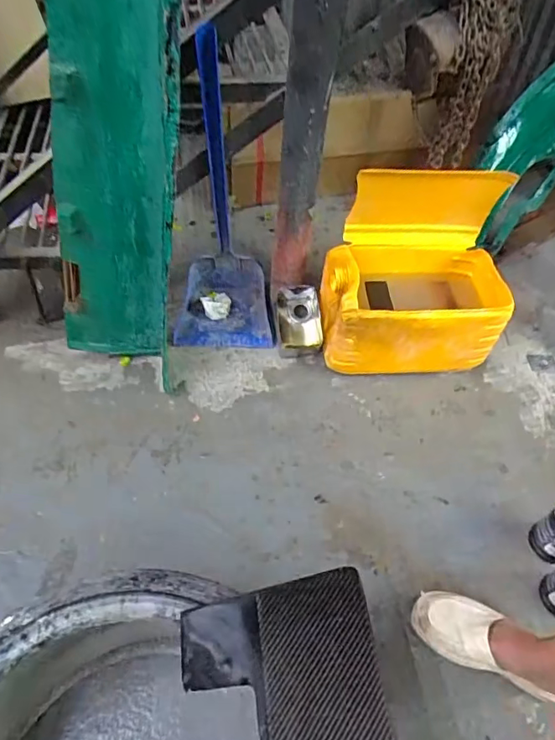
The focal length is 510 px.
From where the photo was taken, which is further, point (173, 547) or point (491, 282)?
point (491, 282)

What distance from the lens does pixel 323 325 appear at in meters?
1.334

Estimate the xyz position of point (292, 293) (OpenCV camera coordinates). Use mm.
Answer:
(38, -201, 1339)

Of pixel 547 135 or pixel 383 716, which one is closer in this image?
pixel 383 716

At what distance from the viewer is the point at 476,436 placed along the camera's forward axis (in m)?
1.203

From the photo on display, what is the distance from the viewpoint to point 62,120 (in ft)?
3.039

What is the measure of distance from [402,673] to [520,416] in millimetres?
656

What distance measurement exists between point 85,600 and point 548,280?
158.2cm

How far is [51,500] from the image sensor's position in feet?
3.476

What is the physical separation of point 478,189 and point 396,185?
0.661 feet

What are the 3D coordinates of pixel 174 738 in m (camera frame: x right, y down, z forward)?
(-0.160, 0.574, 0.797)

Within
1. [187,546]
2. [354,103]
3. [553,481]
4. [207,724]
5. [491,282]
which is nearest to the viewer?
[207,724]

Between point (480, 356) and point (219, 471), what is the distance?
0.684m

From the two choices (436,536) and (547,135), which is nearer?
(436,536)

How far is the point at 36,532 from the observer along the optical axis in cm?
101.5

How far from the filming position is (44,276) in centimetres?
134.8

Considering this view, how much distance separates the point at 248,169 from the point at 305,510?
124.4cm

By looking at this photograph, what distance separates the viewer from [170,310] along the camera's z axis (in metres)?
1.419

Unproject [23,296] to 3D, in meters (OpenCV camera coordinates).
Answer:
(-0.692, -0.200, 1.395)

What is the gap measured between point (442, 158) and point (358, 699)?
1.071m

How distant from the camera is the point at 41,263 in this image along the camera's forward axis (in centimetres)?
132.7

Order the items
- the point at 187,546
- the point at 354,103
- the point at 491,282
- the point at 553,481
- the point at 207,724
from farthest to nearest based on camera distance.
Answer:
the point at 354,103, the point at 491,282, the point at 553,481, the point at 187,546, the point at 207,724

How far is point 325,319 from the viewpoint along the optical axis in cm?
131.1
